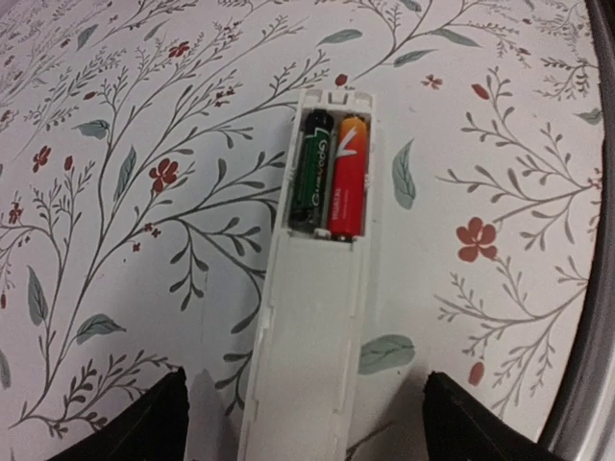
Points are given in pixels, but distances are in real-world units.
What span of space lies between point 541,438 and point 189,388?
13.3cm

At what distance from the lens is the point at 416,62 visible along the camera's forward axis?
0.480ft

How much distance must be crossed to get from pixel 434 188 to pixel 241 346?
0.093m

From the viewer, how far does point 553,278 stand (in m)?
0.104

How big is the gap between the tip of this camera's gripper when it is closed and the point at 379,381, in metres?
0.025

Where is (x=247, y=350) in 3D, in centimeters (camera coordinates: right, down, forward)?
(-2.0, 4.2, 10.5)

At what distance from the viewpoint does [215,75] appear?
0.499 ft

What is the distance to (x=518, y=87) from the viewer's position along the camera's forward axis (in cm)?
13.8

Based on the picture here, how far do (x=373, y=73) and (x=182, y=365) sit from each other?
0.151 m

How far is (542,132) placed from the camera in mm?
128

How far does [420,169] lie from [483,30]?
4.75 inches

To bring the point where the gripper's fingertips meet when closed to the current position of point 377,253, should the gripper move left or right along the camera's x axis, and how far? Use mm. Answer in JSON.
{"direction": "right", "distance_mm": 25}

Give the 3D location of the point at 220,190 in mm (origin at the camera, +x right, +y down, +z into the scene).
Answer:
(-34, -14, 128)

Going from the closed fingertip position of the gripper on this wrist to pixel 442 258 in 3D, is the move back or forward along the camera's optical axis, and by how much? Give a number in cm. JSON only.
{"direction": "forward", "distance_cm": 1.8}

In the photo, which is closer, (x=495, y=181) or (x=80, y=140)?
(x=495, y=181)

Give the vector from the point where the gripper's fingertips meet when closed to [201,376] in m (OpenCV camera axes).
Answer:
(-0.037, 0.001, 0.009)

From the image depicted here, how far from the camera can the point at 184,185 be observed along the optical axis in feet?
0.426

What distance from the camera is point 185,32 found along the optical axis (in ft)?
0.561

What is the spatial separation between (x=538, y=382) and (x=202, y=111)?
7.23 inches

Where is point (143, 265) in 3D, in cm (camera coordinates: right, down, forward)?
(-6.4, 1.5, 11.9)

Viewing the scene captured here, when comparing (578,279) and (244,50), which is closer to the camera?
(578,279)

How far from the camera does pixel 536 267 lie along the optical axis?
0.106 metres

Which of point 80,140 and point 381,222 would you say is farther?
point 80,140

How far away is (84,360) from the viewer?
0.106 m

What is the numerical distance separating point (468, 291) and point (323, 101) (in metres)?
0.087

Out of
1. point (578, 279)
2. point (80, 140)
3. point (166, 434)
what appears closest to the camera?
point (166, 434)

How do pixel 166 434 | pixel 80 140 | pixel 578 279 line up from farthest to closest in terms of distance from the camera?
1. pixel 80 140
2. pixel 578 279
3. pixel 166 434
